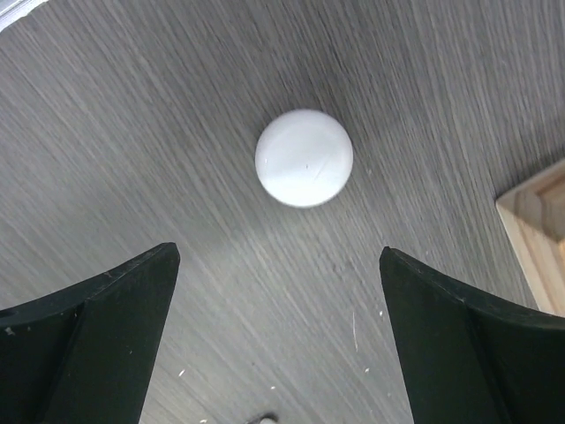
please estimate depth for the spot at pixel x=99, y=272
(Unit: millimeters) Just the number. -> 209
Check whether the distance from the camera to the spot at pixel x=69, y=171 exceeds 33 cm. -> no
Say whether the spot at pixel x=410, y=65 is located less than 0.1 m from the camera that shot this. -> no
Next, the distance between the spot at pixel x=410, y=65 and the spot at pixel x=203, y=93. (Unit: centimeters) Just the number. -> 10.3
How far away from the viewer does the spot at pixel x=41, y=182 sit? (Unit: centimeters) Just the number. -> 18.3
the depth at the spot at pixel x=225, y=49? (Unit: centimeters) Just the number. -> 16.2
